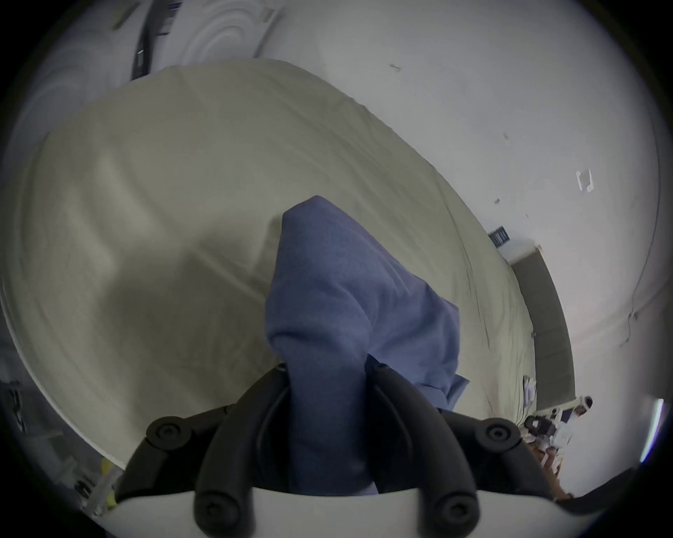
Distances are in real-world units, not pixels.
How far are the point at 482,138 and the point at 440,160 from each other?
0.919ft

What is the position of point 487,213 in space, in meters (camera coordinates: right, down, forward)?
(0.973, -0.363, 1.021)

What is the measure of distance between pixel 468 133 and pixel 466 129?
0.083ft

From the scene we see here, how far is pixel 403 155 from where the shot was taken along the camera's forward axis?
589 millimetres

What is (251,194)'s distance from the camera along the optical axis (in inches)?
7.03

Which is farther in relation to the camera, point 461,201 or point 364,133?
point 461,201

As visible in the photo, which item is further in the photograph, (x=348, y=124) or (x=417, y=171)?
(x=417, y=171)

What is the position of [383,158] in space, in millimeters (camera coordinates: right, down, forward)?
(118, -280, 440)

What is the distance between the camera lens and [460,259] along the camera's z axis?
444 mm

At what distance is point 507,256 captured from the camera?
120.2 cm

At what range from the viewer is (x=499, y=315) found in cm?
51.9

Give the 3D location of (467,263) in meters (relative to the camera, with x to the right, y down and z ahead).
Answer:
(0.360, -0.018, 0.475)

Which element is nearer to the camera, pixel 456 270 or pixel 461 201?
pixel 456 270

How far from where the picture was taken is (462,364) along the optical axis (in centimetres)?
27.1

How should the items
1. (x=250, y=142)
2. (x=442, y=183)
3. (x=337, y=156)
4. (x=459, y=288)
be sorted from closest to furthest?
(x=250, y=142), (x=337, y=156), (x=459, y=288), (x=442, y=183)

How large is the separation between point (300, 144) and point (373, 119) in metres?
0.629

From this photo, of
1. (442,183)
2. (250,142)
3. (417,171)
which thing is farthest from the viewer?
(442,183)

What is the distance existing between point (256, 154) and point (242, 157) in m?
0.020

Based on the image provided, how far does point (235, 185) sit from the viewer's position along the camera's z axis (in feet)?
0.563

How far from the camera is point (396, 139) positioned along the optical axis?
2.251 ft

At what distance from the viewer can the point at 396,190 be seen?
377 millimetres

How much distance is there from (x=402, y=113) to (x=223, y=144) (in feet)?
3.124

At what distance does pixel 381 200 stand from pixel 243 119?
0.848ft
